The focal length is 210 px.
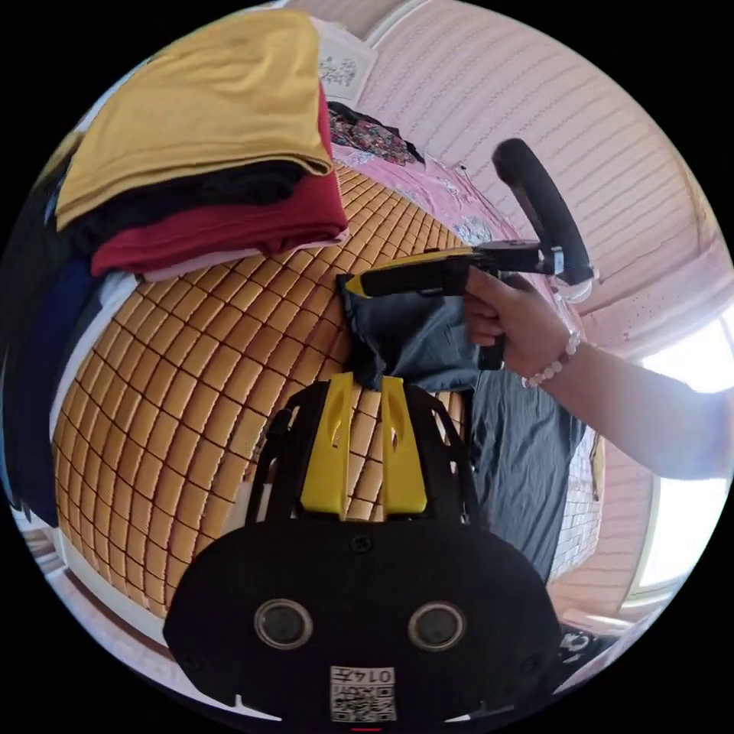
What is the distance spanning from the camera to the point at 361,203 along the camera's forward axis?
34.3 cm

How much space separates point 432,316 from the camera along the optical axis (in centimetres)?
29.3

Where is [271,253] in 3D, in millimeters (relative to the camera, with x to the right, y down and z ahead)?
(-99, -120, 180)

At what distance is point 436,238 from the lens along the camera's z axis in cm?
41.7

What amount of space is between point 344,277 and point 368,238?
0.116 meters

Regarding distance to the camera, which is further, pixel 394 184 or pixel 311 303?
pixel 394 184

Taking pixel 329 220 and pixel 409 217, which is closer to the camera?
pixel 329 220

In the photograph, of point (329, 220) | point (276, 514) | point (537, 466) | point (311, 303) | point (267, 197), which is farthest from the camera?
point (537, 466)

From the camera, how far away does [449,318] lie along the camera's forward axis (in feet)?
1.043

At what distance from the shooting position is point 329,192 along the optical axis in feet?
0.549

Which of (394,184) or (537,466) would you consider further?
(394,184)

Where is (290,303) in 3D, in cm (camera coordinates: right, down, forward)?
(-9.0, -7.8, 22.2)

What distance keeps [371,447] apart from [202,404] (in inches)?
6.63

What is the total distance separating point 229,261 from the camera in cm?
20.2

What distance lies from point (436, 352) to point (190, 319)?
297 millimetres

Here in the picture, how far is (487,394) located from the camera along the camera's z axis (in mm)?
318

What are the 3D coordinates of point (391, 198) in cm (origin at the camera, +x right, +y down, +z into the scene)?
(4.7, -41.0, 40.2)

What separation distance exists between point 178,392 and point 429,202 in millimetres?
705

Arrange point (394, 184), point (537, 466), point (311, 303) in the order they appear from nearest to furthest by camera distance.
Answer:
point (311, 303)
point (537, 466)
point (394, 184)

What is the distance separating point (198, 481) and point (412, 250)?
44.9 cm

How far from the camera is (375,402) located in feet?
0.759

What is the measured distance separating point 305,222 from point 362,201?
27.0cm

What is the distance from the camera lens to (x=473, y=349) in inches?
12.83
